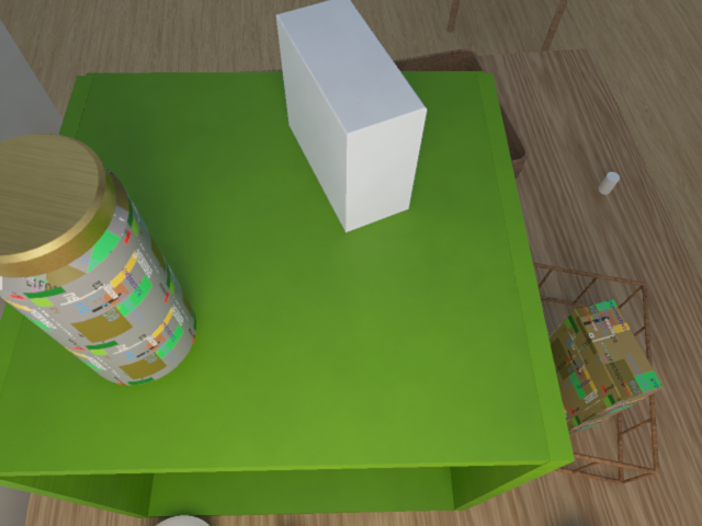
Which is further into the scene, the box at [350, 111] or the surface at [479, 235]? Answer in a sentence.
Answer:
Of the box at [350, 111] and the surface at [479, 235], the more remote from the camera is the surface at [479, 235].
Which sits further from the lens, the jar at [88, 262] or the surface at [587, 7]? Answer in a sentence.
Answer:
Looking at the surface at [587, 7] and the jar at [88, 262], the one further back is the surface at [587, 7].
Estimate how far from the lens the surface at [316, 490] is. No need to be exact. Answer in a sentence.
Answer:
The z-distance from the camera to the surface at [316, 490] is 563 mm.
The surface at [561, 380] vs the surface at [577, 12], which is nearer the lens? Answer in a sentence.
Answer:
In the comparison between the surface at [561, 380] and the surface at [577, 12], the closer to the camera is the surface at [561, 380].
depth of the surface at [597, 523]
No need to be exact. Answer in a sentence.
Answer:
The surface at [597, 523] appears at a camera distance of 564 mm.
I'd like the distance from the camera to the surface at [377, 242]. No need to be exact. Answer in a sentence.
Answer:
In this image, the depth of the surface at [377, 242] is roughly 366 mm.
